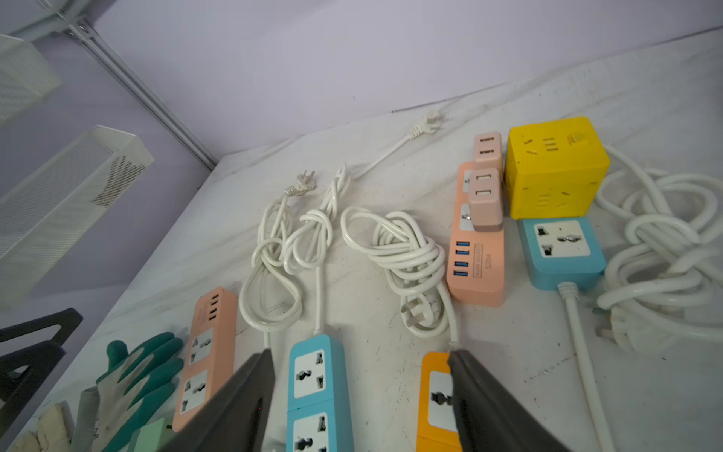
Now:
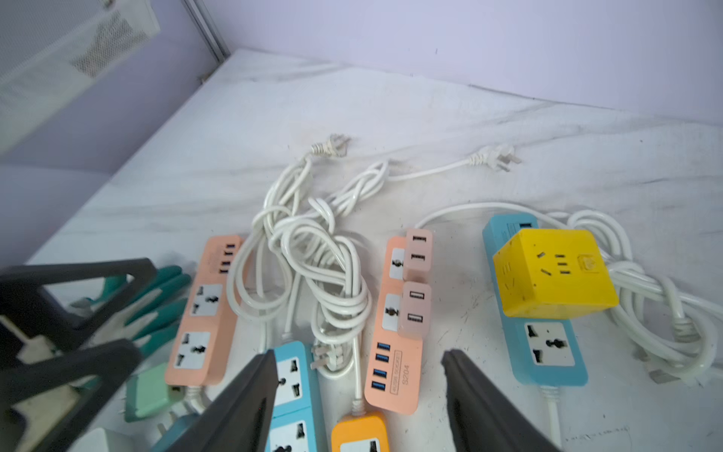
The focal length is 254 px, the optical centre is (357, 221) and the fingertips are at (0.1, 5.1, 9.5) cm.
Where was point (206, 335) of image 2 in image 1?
[204, 373]
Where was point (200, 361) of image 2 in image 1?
[202, 397]
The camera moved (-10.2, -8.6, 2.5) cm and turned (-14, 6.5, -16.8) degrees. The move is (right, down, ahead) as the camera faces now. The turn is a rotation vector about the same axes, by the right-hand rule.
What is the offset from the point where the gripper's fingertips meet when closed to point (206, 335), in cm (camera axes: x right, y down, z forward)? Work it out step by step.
In image 1: (204, 373)
Lens distortion: small
With the camera's turn undone = (204, 373) rotated by (14, -6.5, 16.8) degrees = (149, 256)
Parallax in y = 256 - 335 = -79 px
Pixels from centre = 256 - 221 = 35 px
Depth = (focal length × move down - pixels from centre × move ahead) / parallax = (254 × (-8.6) - 35 × 2.5) / (-79) = (-2184.4 - 87.5) / (-79) = -2271.9 / (-79) = 28.8 cm
Right of the camera ≈ -17.2 cm
Down from the camera ≈ 12.0 cm
From the fingertips = (right, down, depth) - fingertips = (-17.2, 12.0, 28.8) - (0.1, 5.1, 9.5) = (-17.3, 6.9, 19.3) cm
Would closing now pinch that exact spot? no
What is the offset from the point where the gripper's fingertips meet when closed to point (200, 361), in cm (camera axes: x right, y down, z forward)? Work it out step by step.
In image 1: (202, 397)
Lens distortion: small
With the camera's turn undone = (202, 397) rotated by (14, -6.5, 16.8) degrees = (144, 276)
Parallax in y = 276 - 361 = -85 px
Pixels from centre = 276 - 221 = 55 px
Depth = (focal length × move down - pixels from centre × move ahead) / parallax = (254 × (-8.6) - 55 × 2.5) / (-85) = (-2184.4 - 137.5) / (-85) = -2321.9 / (-85) = 27.3 cm
Right of the camera ≈ -16.9 cm
Down from the camera ≈ 14.1 cm
From the fingertips = (right, down, depth) - fingertips = (-16.9, 14.1, 27.3) - (0.1, 5.1, 9.5) = (-17.0, 9.0, 17.8) cm
Would closing now pinch that exact spot? no
